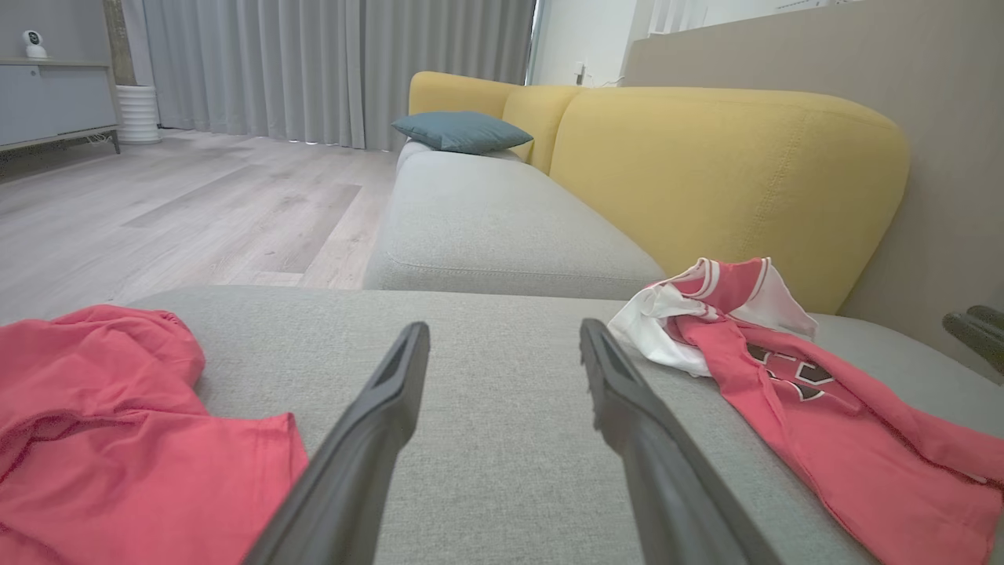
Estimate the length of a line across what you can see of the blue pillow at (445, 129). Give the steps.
True span ≈ 65.1 cm
Opposite edges: (391, 124), (532, 139)
Apparent span = √((532 − 391)² + (139 − 124)²) = 142 px
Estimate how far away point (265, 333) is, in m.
0.333
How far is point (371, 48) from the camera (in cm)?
308.5
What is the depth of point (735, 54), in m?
1.058
